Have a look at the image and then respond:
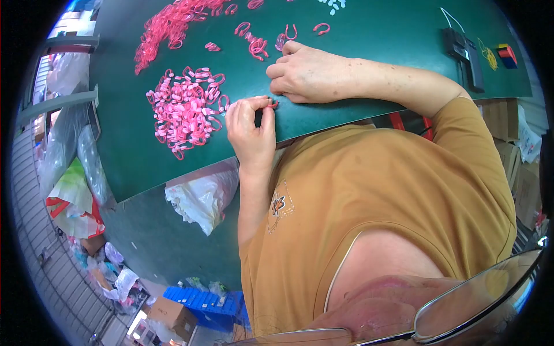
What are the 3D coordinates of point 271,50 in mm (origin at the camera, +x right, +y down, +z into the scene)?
(-24, -236, 275)

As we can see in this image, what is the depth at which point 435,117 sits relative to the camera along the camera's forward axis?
0.651ft

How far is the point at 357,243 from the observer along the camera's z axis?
0.16 m

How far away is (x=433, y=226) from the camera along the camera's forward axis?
0.390 feet

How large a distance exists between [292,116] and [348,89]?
12.7 centimetres

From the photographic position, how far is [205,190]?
32.08 inches

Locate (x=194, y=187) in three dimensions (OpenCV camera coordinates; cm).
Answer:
(-44.4, 6.3, 80.5)

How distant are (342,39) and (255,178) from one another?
309mm

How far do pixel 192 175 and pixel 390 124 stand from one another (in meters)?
1.18

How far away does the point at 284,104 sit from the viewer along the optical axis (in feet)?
1.01

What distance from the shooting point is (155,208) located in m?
1.54

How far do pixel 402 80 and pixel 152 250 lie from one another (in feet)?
9.99

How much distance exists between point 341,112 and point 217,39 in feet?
0.98

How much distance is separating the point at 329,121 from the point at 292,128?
0.228ft

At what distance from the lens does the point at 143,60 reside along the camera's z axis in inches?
10.89

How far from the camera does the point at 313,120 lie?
12.18 inches

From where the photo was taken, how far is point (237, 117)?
25.5 cm

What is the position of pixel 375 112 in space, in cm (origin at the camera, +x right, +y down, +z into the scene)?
(17.4, -11.9, 29.1)
